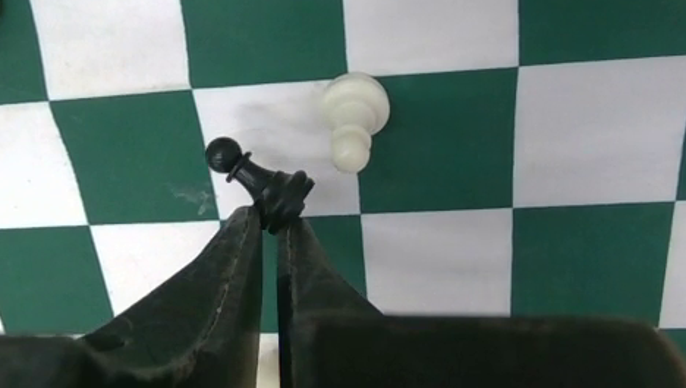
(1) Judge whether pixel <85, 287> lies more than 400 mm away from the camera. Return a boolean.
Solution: false
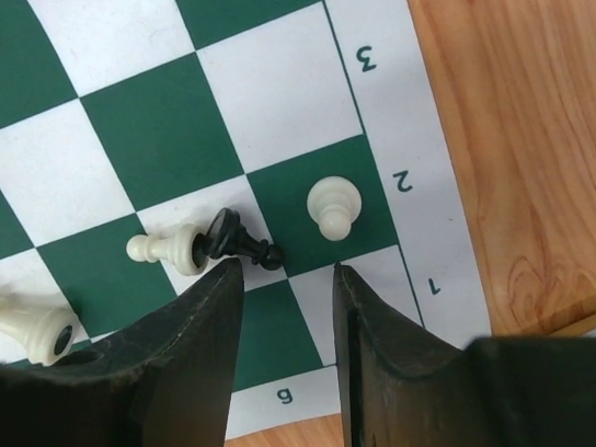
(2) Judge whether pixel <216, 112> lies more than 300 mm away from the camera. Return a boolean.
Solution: false
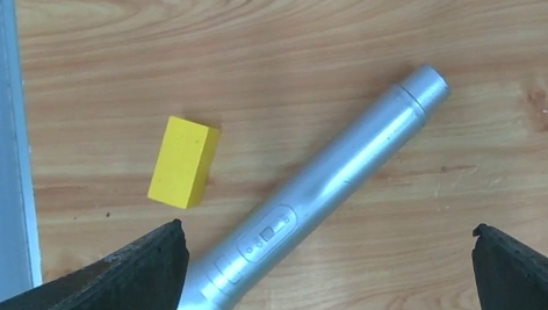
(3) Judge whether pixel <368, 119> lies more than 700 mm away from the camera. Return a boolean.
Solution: false
